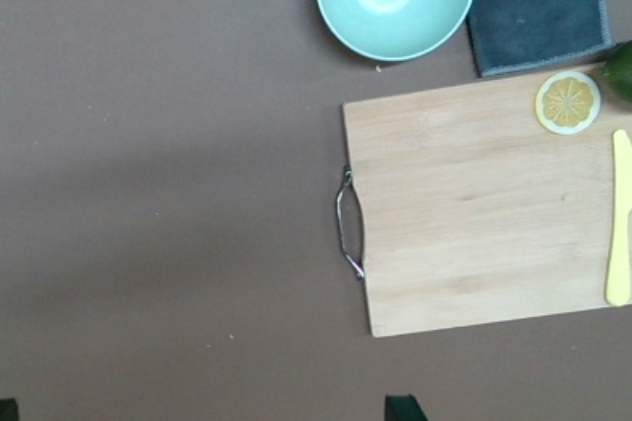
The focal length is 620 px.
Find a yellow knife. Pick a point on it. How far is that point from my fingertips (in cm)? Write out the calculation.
Where the fingertips would meet: pixel (204, 407), depth ≈ 16.4 cm
Yellow knife: pixel (628, 175), depth ≈ 57.5 cm
Ahead = object depth − fingertip depth = 57.5 − 16.4 = 41.1 cm
Right of the fingertips ≈ 36.9 cm
Down from the fingertips ≈ -6.6 cm
Total distance = √(ahead² + right² + down²) = √(41.1² + 36.9² + (-6.6)²) = 55.6 cm
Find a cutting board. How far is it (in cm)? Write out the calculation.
Location: (485, 207)
Edge pixels: (519, 76), (550, 314)
Size in pixels = √((550 − 519)² + (314 − 76)²) = 240 px
Real size ≈ 23.6 cm
Depth = focal length × real size / size in pixels = 620 × 23.6 / 240 = 61.0 cm
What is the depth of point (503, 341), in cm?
62.1
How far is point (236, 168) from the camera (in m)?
0.599
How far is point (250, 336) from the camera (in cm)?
63.3
